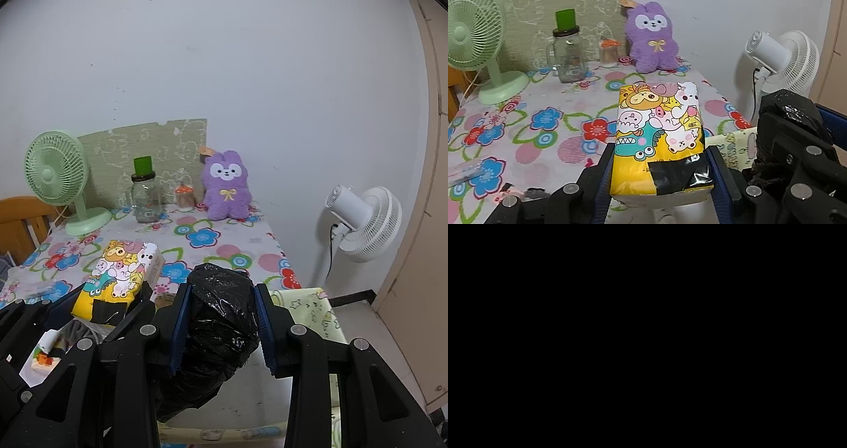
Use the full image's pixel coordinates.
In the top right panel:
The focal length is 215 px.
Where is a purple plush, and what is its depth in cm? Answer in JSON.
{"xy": [651, 45], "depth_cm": 56.2}
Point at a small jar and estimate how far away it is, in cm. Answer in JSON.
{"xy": [608, 54], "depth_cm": 59.2}
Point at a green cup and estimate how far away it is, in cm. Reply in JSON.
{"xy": [566, 19], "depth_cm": 46.6}
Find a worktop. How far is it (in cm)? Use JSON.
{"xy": [547, 128], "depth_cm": 37.4}
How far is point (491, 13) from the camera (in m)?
0.329
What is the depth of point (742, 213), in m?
0.068
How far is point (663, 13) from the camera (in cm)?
61.4
